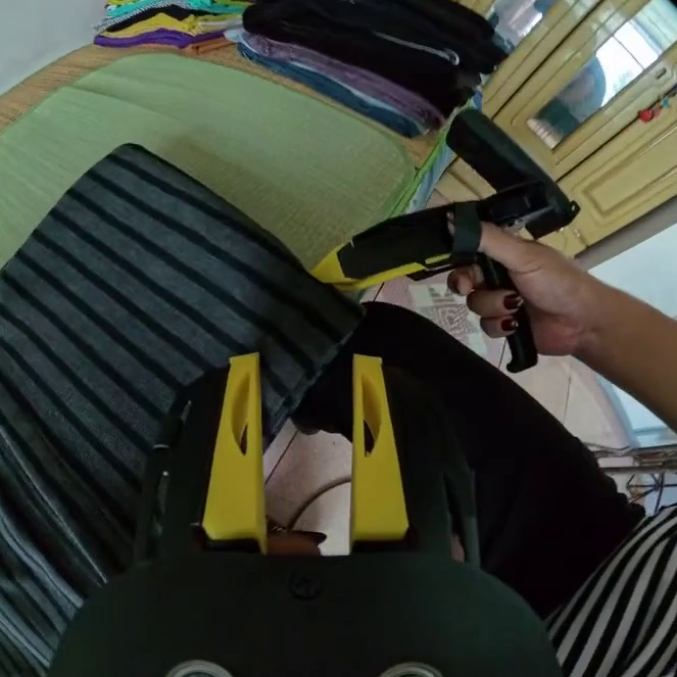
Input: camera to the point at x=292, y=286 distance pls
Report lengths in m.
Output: 0.188 m
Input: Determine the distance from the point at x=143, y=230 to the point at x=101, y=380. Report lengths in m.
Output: 0.119 m
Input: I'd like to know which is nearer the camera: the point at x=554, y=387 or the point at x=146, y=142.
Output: the point at x=146, y=142
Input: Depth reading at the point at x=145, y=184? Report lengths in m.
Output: 0.187 m
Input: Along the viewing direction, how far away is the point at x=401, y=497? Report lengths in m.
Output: 0.067 m
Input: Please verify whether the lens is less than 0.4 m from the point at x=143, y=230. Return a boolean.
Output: true
